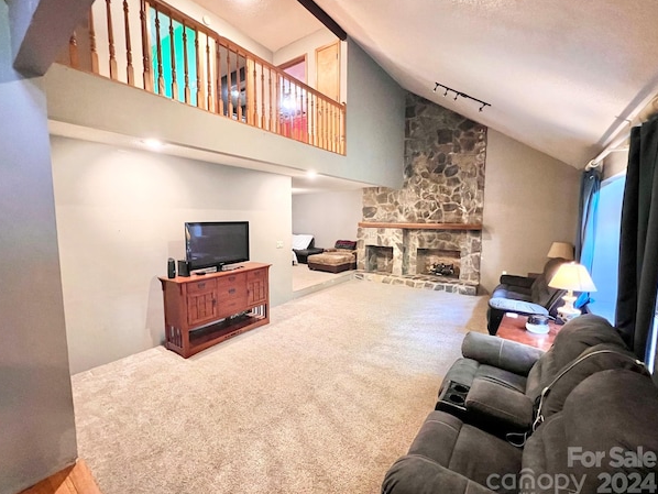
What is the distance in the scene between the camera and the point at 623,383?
1124mm

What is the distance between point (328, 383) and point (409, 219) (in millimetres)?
4803

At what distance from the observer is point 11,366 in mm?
1160

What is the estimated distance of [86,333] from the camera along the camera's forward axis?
2.80 m

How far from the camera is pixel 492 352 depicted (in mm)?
2174

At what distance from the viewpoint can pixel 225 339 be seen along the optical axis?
3.52 meters

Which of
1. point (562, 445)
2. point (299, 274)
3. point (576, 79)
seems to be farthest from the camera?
point (299, 274)

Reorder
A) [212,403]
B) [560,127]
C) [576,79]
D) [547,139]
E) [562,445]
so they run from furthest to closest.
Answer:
[547,139] → [560,127] → [212,403] → [576,79] → [562,445]

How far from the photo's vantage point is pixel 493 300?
3.67 m

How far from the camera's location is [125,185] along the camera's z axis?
3.01 m

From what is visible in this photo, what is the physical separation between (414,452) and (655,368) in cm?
128

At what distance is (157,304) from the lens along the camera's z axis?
334 cm

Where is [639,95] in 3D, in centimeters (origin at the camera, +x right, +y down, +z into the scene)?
(185, -90, 176)

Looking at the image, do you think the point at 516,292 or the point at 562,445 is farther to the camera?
the point at 516,292

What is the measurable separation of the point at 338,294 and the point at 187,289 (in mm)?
3070

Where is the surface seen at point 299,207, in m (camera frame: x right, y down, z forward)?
(-0.89, -1.21, 9.03)

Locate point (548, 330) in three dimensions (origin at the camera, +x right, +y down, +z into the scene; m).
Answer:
(2.00, 0.76, 2.70)

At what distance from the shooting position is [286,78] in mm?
3821

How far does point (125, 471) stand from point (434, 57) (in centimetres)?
431

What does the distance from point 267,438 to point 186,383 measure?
108 cm

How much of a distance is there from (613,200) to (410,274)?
12.0 feet

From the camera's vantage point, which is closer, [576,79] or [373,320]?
[576,79]

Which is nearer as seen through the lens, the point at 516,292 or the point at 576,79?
the point at 576,79
